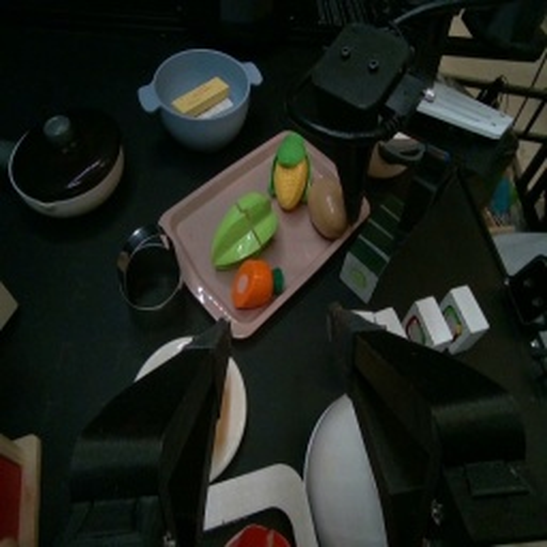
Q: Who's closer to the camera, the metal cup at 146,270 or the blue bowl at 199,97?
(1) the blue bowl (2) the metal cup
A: 2
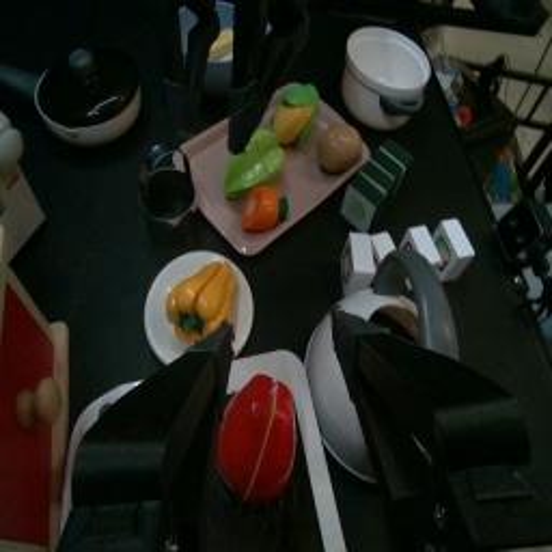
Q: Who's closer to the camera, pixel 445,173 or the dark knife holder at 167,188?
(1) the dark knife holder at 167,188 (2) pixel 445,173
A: 1
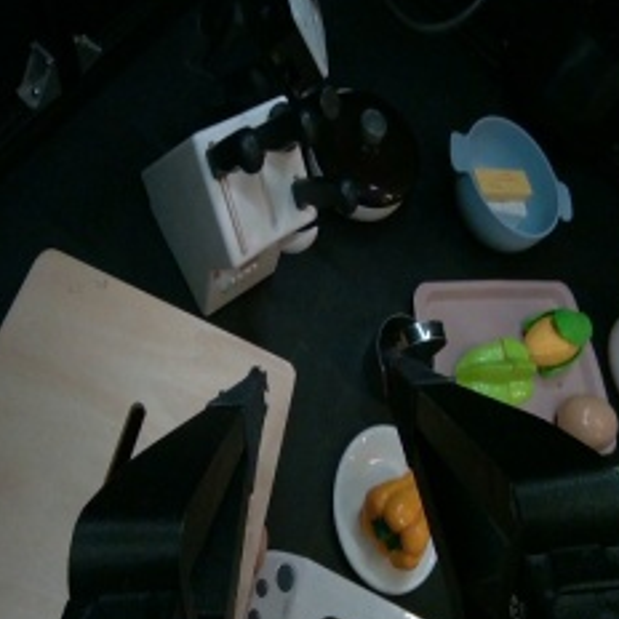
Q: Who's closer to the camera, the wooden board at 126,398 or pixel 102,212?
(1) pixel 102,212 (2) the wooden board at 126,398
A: 2
